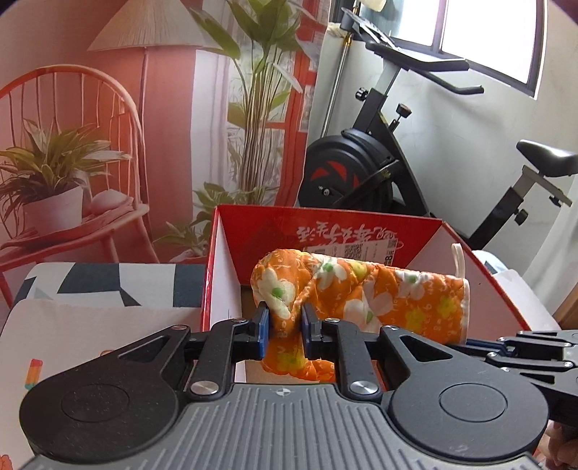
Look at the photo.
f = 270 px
Q1. Need depth of pixel x=304, y=309 from the camera.
A1. 13.5 cm.

Q2. distance camera pixel x=497, y=205
A2. 65.6 cm.

Q3. From pixel x=251, y=162, how far is pixel x=298, y=285?
A3. 62.3 cm.

Q4. From where this photo was taken, how far away is pixel x=283, y=313?
A4. 13.9 cm.

Q5. Checking: how far is pixel x=298, y=285 from my camera right now?
A5. 15.8 cm.

